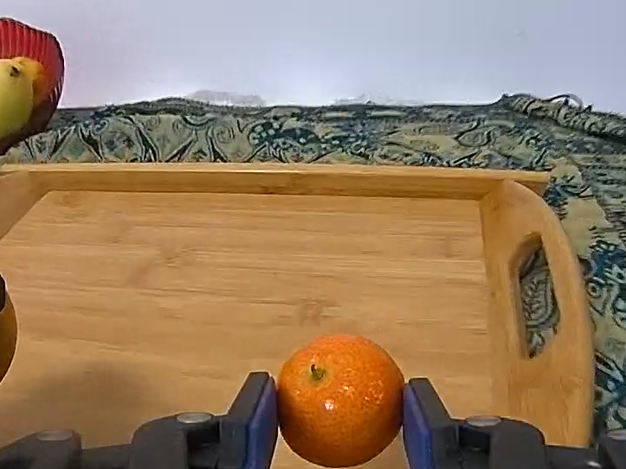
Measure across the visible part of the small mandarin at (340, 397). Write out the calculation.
True size ≈ 3.2 cm
Endpoints: (340, 334), (340, 468)
Size in the image = 468 - 334 = 134 px
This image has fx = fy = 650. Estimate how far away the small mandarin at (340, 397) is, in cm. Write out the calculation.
Distance = focal length × true size / size in the image = 650 × 3.2 / 134 = 15.5 cm
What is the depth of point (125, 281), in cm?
33.3
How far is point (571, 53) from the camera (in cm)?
66.6
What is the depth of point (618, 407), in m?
0.25
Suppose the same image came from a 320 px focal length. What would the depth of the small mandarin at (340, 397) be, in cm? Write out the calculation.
Distance = focal length × true size / size in the image = 320 × 3.2 / 134 = 7.6 cm
